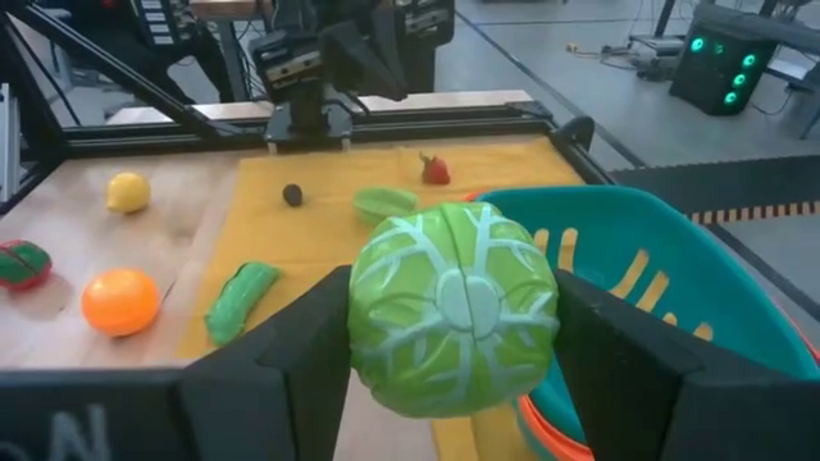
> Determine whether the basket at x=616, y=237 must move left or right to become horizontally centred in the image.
Left.
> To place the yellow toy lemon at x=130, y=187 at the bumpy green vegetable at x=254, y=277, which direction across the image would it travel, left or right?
Right.
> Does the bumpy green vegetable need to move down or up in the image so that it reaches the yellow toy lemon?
Up.
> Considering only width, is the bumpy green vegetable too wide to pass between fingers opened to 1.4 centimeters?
Yes.
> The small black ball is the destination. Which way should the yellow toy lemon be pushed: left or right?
Right.
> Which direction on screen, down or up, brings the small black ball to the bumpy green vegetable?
Down.
